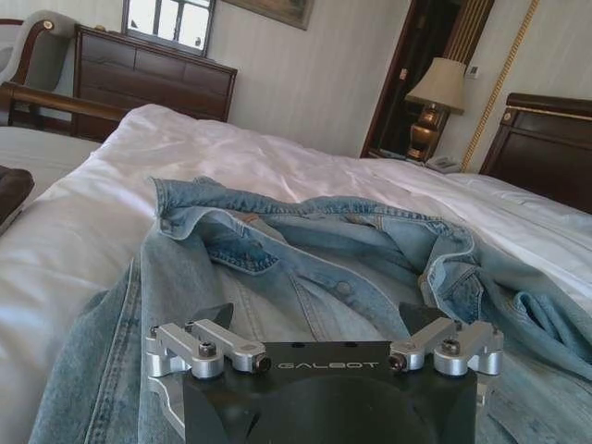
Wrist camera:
Input: Compare the spot at pixel (80, 355) with the spot at pixel (464, 250): which one is closer to the camera?
Output: the spot at pixel (80, 355)
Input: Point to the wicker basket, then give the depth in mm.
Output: I can't answer that: there isn't a wicker basket in the photo.
Input: How far from the camera would you say the spot at pixel (159, 50) is? In mm, please.
Output: roughly 2751 millimeters
Input: Report the depth value at the clothes at (305, 259). In mm, please.
Output: roughly 418 millimeters
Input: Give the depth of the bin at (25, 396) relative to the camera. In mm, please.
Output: No bin in view, so I can't say.
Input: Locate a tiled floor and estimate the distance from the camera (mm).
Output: I can't find the tiled floor in this picture.
